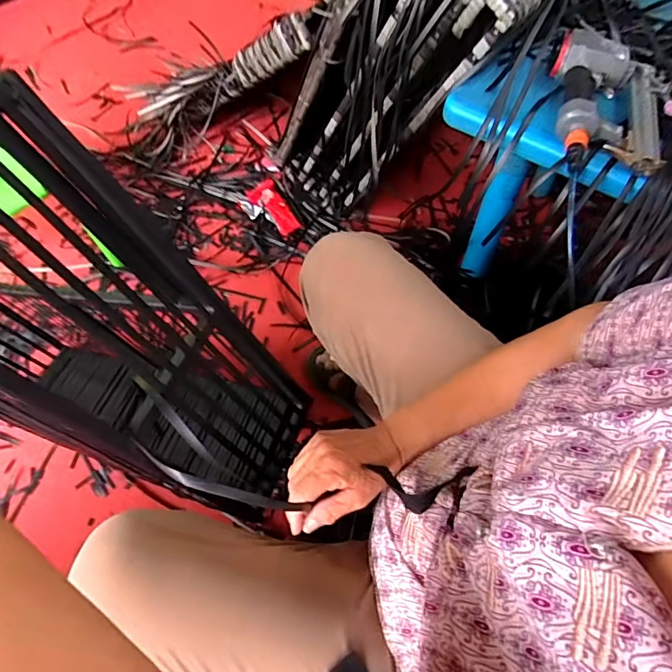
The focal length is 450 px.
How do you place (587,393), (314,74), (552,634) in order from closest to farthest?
(552,634) → (587,393) → (314,74)

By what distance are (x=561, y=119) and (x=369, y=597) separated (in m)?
0.636

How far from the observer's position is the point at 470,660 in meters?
0.241

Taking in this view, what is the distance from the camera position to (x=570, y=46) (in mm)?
656

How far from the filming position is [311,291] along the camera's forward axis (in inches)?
22.31

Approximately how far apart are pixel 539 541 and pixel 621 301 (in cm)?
24.2

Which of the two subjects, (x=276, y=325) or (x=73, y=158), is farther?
(x=276, y=325)

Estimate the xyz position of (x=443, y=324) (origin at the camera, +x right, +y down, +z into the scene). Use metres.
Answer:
(0.126, -0.013, 0.521)

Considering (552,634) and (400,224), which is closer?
(552,634)

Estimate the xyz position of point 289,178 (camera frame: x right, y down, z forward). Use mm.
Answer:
(-130, -447, 1280)

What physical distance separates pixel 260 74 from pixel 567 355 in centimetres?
95.2

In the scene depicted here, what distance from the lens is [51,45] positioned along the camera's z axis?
67.88 inches

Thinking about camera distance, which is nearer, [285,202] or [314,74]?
[314,74]

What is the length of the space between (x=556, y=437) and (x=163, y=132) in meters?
1.375

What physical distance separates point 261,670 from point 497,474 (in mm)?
257

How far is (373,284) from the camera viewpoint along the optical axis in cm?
53.2

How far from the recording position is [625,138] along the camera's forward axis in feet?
1.979

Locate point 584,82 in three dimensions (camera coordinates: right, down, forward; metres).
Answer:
(0.374, -0.381, 0.663)

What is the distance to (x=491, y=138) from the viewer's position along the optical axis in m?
0.681

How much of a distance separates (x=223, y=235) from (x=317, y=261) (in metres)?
0.739

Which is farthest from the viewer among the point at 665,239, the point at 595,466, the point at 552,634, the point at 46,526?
the point at 46,526

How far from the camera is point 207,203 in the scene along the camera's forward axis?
4.142 feet

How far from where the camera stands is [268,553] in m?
0.435
